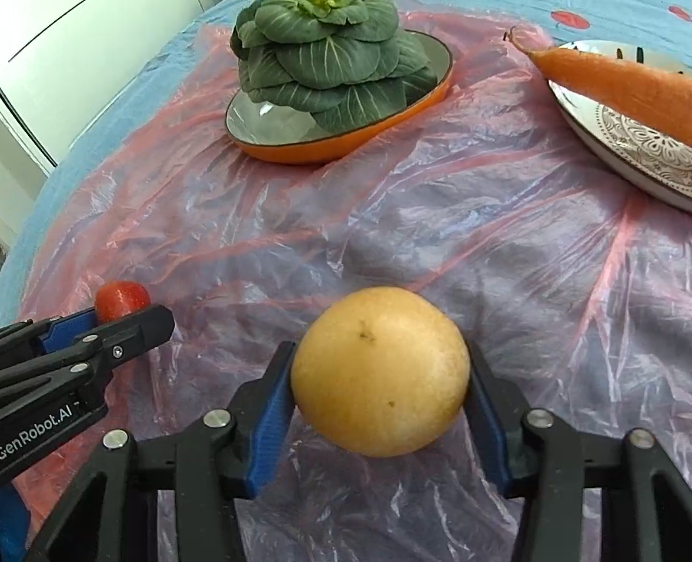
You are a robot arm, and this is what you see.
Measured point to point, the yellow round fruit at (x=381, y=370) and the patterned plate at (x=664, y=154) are 8.9 inches apart.
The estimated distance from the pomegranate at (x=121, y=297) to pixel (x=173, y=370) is 1.7 inches.
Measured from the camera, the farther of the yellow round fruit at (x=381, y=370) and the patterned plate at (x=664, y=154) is the patterned plate.
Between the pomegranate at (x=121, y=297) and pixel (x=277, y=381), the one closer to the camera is pixel (x=277, y=381).
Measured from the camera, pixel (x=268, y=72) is 7.6 inches away.
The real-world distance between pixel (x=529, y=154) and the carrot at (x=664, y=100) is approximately 3.7 inches.
